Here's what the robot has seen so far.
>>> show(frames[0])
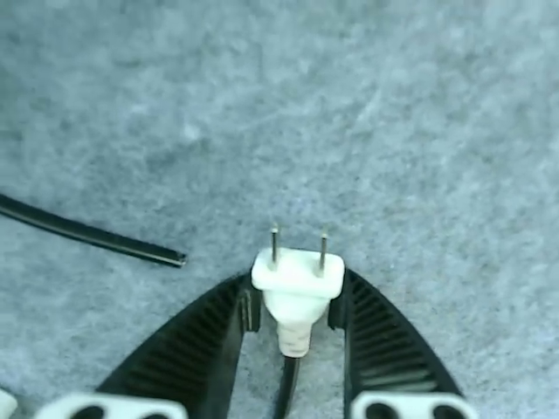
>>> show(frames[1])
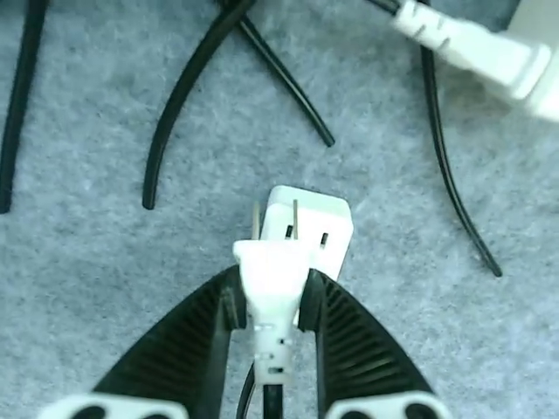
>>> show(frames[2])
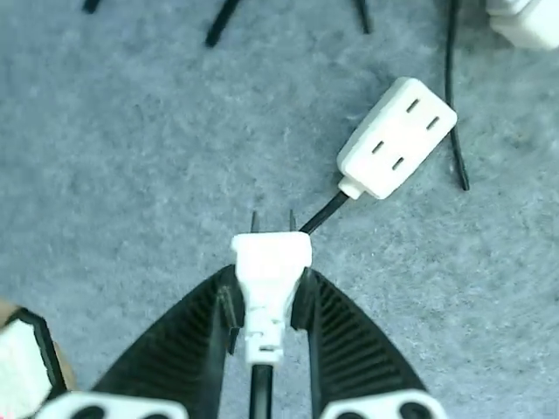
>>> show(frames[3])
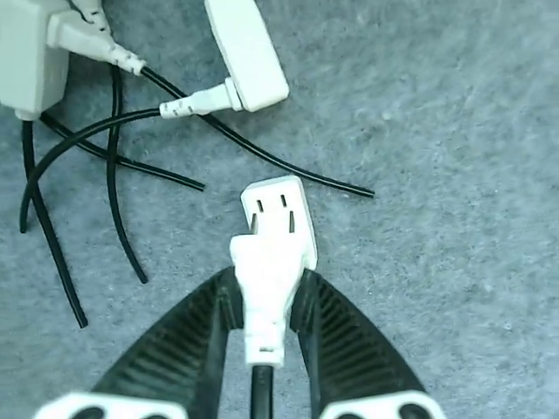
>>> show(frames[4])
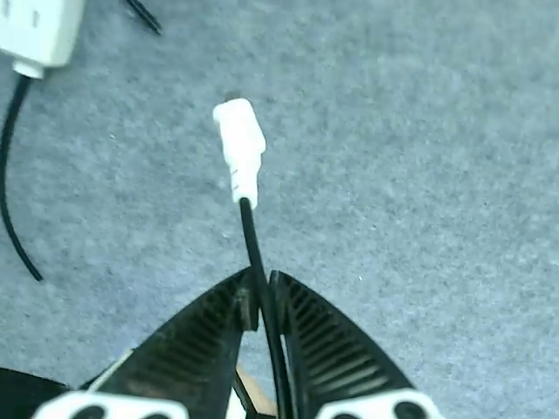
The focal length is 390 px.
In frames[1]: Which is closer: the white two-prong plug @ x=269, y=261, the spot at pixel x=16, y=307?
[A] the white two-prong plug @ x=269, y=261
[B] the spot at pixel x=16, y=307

[A] the white two-prong plug @ x=269, y=261

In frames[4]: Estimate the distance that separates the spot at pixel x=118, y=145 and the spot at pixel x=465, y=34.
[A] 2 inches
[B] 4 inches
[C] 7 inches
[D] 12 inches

[C] 7 inches

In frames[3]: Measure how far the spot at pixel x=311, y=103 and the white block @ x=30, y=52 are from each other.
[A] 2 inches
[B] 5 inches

[B] 5 inches

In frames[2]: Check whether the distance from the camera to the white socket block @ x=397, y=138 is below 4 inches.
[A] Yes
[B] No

[B] No

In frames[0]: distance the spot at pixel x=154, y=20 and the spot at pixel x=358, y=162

2 inches

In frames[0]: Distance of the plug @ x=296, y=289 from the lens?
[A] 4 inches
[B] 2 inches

[A] 4 inches

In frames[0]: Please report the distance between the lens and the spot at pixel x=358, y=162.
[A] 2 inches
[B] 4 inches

[B] 4 inches

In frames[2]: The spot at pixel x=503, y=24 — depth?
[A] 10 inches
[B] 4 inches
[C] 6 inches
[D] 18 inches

[C] 6 inches

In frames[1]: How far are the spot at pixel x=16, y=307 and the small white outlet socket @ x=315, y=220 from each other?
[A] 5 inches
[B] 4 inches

[A] 5 inches

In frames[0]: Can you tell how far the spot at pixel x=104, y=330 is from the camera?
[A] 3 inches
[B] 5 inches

[B] 5 inches

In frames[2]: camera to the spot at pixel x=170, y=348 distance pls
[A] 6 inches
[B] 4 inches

[B] 4 inches

